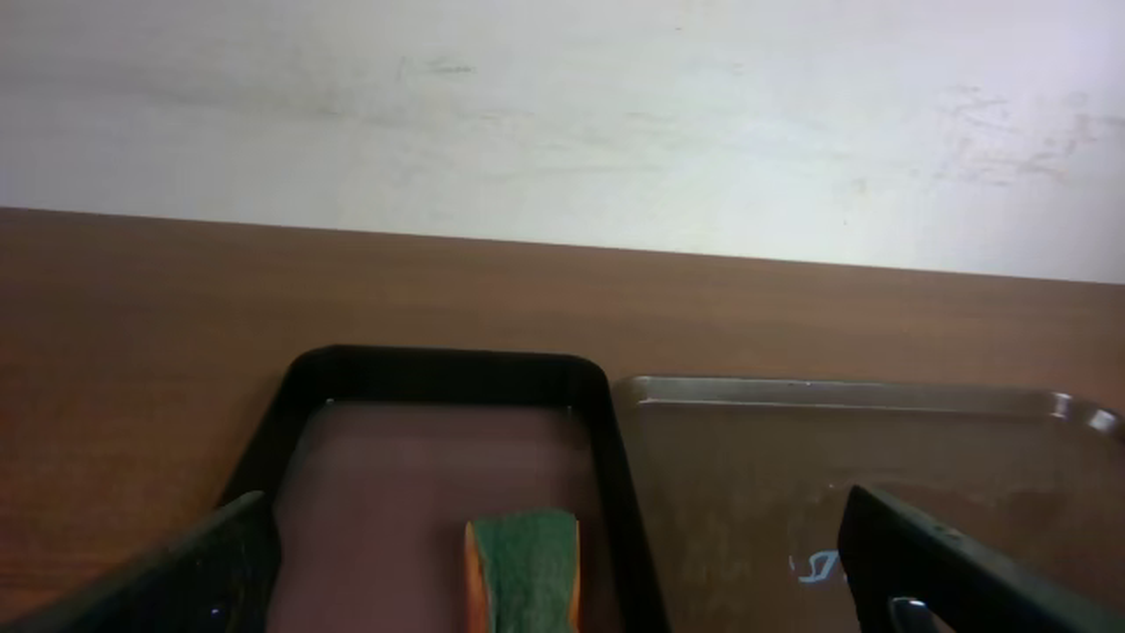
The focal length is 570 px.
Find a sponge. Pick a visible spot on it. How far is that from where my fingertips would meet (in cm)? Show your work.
Where the fingertips would meet: at (559, 520), depth: about 9.5 cm
Sponge: at (521, 545), depth: about 25.4 cm
Ahead = object depth - fingertip depth = 25.4 - 9.5 = 15.9 cm
Right of the fingertips: about -1.9 cm
Down from the fingertips: about 6.8 cm
Distance = sqrt(ahead^2 + right^2 + down^2) = sqrt(15.9^2 + (-1.9)^2 + 6.8^2) = 17.4 cm
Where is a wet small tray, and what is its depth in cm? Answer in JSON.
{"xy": [751, 451], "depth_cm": 37.0}
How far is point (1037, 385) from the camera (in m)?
0.487
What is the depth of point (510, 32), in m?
0.527
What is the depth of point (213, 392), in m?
0.360
